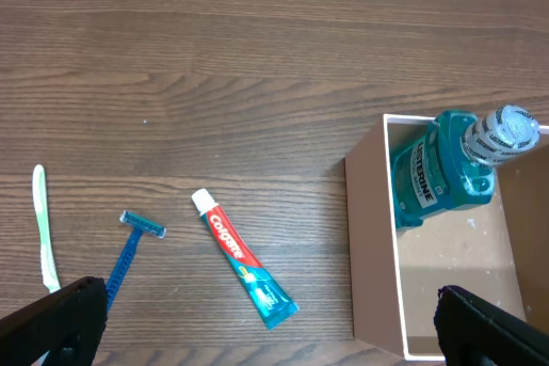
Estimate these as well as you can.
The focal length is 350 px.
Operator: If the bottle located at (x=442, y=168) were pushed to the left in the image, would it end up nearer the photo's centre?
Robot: yes
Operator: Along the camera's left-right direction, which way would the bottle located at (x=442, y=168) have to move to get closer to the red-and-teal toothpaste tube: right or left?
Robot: left
